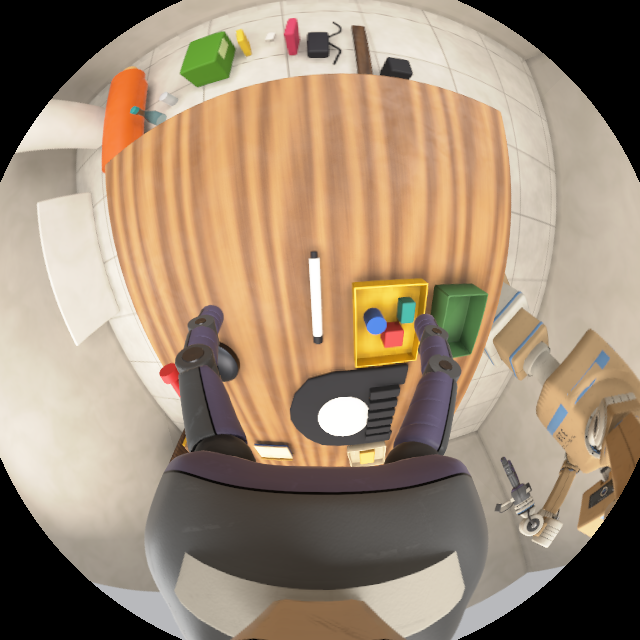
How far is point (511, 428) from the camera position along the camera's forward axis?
1461mm

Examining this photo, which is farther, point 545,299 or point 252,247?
point 545,299

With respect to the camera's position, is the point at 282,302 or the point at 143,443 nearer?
the point at 282,302

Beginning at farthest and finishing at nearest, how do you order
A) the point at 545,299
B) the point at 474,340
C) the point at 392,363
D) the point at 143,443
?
the point at 143,443, the point at 545,299, the point at 392,363, the point at 474,340

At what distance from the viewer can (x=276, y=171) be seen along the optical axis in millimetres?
239

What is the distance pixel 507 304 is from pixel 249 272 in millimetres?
825

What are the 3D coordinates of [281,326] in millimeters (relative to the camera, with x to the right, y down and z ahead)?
(-67, 11, 360)

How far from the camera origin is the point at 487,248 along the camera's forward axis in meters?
0.28

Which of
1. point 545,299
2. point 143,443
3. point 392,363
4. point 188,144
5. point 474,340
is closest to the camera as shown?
point 188,144

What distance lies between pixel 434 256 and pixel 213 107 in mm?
436

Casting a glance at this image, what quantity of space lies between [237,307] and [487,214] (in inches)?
18.64

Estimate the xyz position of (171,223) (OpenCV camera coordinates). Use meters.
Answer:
(-0.250, -0.162, 0.265)

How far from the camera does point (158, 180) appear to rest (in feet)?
0.73

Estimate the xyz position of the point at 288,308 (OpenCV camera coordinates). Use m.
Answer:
(-0.052, -0.019, 0.344)

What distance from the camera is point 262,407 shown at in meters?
0.47

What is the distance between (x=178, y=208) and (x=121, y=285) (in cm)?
160.6

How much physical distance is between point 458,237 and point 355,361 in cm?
28.3

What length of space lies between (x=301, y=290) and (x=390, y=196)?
0.655 feet

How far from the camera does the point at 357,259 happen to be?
30.3cm

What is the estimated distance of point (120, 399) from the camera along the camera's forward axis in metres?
1.28

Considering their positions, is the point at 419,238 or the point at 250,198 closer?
the point at 250,198

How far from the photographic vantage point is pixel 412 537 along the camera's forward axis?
19 mm

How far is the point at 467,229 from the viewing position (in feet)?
0.88
